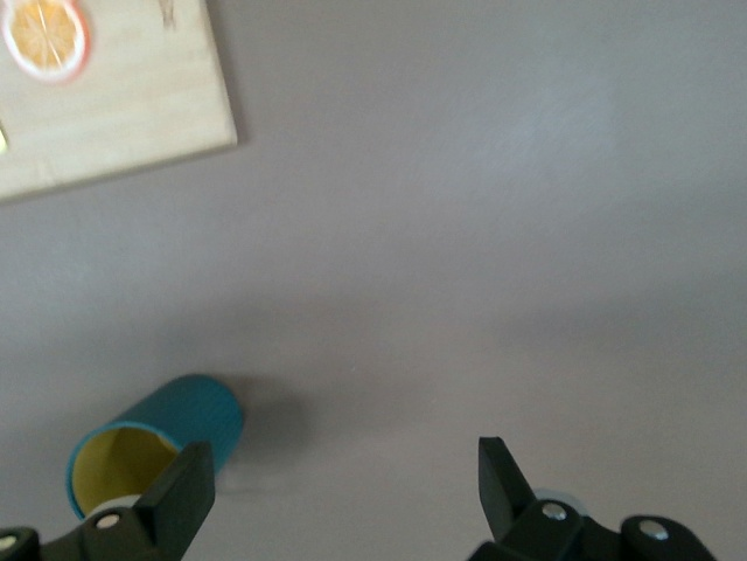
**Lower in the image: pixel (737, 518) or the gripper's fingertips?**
Pixel (737, 518).

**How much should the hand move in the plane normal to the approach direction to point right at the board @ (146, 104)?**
14.9 centimetres left, 16.6 centimetres up.

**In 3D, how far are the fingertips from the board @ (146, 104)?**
Approximately 28.3 centimetres.

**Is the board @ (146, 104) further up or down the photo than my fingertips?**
Up.

